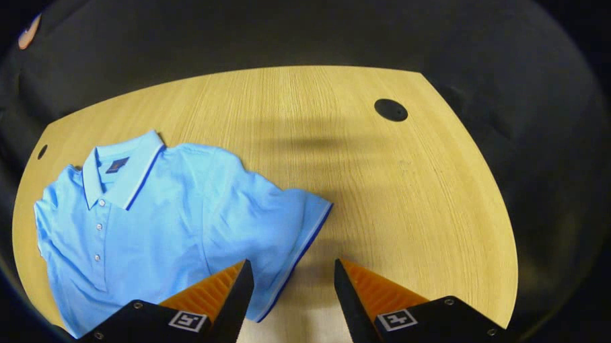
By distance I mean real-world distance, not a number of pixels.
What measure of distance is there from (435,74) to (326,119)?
0.304 metres

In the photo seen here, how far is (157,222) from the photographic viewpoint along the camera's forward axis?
17.6 centimetres

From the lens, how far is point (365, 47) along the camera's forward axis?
12.01 inches

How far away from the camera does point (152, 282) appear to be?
0.139 m

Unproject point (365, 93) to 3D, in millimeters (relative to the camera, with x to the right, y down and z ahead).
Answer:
(94, -136, 307)

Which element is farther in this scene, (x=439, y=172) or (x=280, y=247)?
(x=439, y=172)

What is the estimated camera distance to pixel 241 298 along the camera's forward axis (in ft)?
0.348

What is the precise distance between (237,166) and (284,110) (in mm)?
113

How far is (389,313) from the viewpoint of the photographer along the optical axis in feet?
0.223

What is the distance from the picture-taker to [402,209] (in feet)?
0.671

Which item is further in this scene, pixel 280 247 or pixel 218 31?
pixel 218 31

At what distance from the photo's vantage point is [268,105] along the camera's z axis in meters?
0.285

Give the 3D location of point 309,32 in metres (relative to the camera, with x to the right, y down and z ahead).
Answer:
(0.010, -0.246, 0.272)

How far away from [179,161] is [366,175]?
21.1 centimetres

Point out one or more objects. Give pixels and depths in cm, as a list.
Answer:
- worktop [397,191]: 21.6 cm
- shirt [155,218]: 17.8 cm

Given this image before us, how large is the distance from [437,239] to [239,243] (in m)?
0.200

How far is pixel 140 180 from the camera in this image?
0.197 metres

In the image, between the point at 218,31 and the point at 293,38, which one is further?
the point at 293,38
